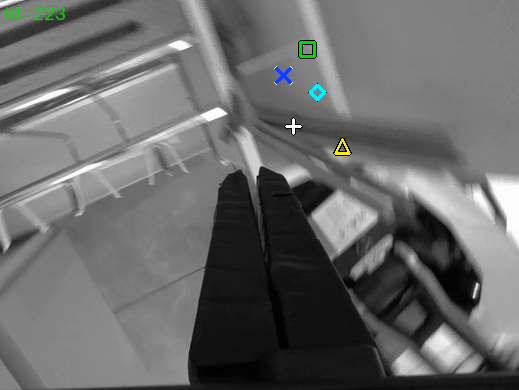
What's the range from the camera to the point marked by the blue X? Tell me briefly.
24.9 cm or so.

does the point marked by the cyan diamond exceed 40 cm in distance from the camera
no

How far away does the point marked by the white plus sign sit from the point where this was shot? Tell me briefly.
25.0 cm.

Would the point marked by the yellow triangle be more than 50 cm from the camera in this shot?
no

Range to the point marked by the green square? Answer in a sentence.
The camera is 22.9 cm from the point marked by the green square.

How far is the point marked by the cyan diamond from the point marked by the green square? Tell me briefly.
~2.8 cm

